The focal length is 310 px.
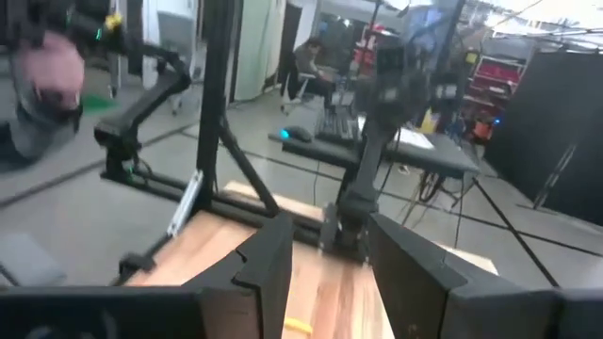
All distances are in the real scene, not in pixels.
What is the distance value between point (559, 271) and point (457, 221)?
84.1 cm

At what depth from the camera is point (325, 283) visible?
0.626 metres

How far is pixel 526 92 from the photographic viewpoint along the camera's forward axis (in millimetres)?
4160

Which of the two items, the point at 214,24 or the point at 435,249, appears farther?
the point at 214,24

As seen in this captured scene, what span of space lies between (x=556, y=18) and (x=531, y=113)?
4.011 feet

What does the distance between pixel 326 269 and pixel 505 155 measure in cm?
466.5

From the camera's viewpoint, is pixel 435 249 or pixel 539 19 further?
pixel 539 19

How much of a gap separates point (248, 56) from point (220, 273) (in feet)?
17.056

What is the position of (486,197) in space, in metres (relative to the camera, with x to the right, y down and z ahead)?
(2.195, 0.304, 3.646)

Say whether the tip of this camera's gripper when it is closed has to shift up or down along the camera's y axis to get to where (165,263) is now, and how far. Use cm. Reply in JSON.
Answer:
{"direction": "down", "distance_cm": 15.5}

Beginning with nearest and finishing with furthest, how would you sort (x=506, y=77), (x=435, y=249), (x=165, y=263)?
1. (x=435, y=249)
2. (x=165, y=263)
3. (x=506, y=77)

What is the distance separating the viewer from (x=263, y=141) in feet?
12.339

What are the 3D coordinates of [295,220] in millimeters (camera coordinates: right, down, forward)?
(-19, 123, 773)

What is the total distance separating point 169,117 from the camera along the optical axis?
395.6cm

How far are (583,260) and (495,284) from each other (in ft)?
12.289

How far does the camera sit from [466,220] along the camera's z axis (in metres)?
3.037

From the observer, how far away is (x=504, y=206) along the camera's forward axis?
3.484 meters

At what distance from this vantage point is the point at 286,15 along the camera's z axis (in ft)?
16.462

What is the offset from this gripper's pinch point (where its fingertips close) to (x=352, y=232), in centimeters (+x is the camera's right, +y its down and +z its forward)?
(10.3, 11.8, 58.9)

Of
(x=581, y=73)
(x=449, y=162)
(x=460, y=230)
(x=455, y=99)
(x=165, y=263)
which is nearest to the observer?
(x=455, y=99)

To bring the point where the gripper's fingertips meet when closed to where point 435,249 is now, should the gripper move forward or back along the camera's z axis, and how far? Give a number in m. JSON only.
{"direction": "back", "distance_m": 0.033}

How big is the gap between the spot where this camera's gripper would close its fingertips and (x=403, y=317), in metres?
0.039

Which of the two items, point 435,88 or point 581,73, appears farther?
point 581,73

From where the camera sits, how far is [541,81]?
3.909m

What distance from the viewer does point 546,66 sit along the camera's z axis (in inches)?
152.23

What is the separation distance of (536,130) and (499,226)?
63.92 inches

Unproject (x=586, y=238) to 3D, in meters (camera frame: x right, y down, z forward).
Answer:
(2.959, 0.698, 3.174)
